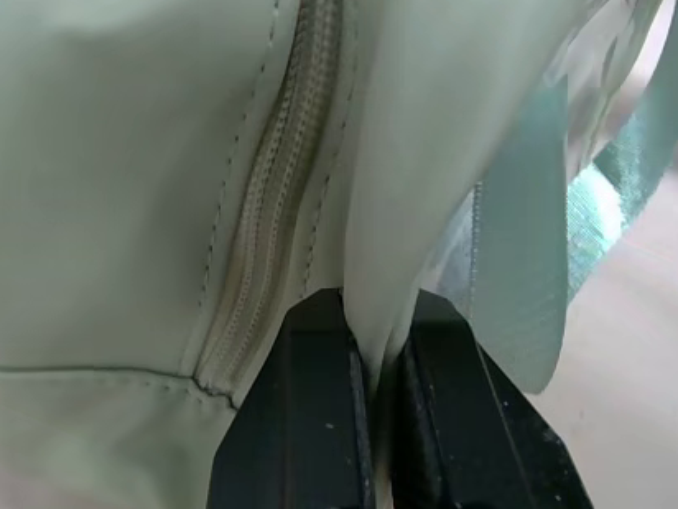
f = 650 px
Q: Depth check: is the point at x=599, y=358 in front of the point at x=86, y=81 from the camera's point of view?
A: no
Q: Give me the depth of the point at x=670, y=310. In centimetres, please.
A: 26.7
Q: I need the actual distance from the point at x=450, y=126 to the point at x=611, y=361, not the on-screen one. In centimetres, please.
A: 20.0
Q: Determine whether the point at x=112, y=154 is positioned at a distance of less than 4 centimeters from the camera.
A: no
Q: The point at x=611, y=361 is how far from the camera? In centimetres, please.
A: 24.2
